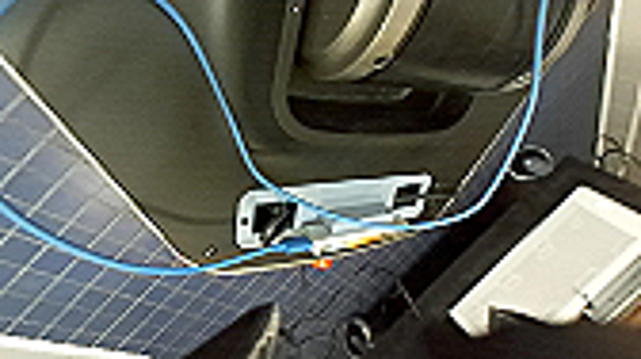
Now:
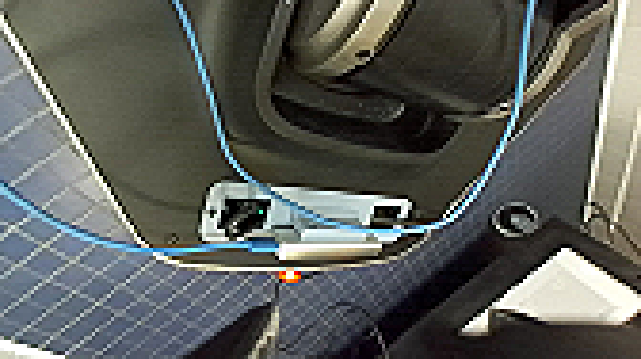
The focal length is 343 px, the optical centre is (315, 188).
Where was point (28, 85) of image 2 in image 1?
[32, 109]
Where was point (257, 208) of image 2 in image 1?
[286, 211]
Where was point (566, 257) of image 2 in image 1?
[582, 195]
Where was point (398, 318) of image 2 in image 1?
[420, 273]
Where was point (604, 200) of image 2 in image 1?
[616, 131]
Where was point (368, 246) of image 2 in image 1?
[395, 227]
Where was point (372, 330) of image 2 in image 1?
[397, 288]
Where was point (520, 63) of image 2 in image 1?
[539, 37]
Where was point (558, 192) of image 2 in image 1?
[570, 129]
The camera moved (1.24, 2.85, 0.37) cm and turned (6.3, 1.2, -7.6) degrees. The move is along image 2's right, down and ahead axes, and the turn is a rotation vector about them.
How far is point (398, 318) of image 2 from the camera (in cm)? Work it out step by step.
Match in image 1: (420, 273)
Lens distortion: small
With the camera's turn undone = (420, 273) rotated by (-6.3, -1.2, 7.6) degrees = (401, 327)
Parallax in y = 327 - 318 = 9 px, too small to triangulate
Depth by eye ≈ 120.4 cm
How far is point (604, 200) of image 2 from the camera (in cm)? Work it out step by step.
Match in image 1: (616, 131)
Lens distortion: small
With the camera's turn undone = (616, 131) rotated by (-6.3, -1.2, 7.6) degrees = (604, 208)
Parallax in y = 208 - 200 = 8 px, too small to triangulate
Depth by eye ≈ 136.9 cm
